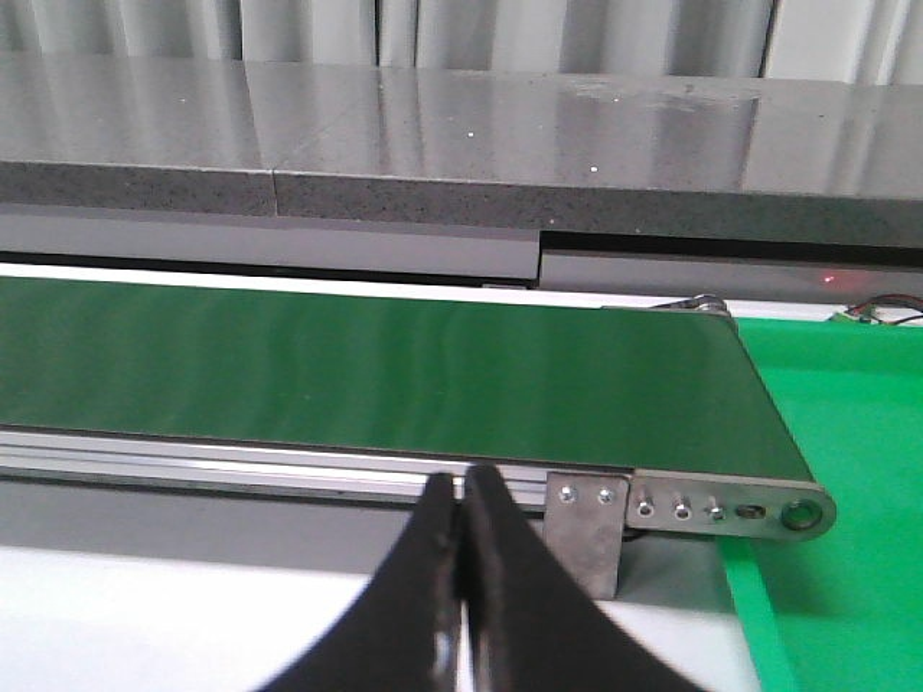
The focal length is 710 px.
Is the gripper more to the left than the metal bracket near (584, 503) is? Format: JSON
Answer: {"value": true}
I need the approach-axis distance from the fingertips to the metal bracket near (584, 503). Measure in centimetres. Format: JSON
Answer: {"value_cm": 15.7}
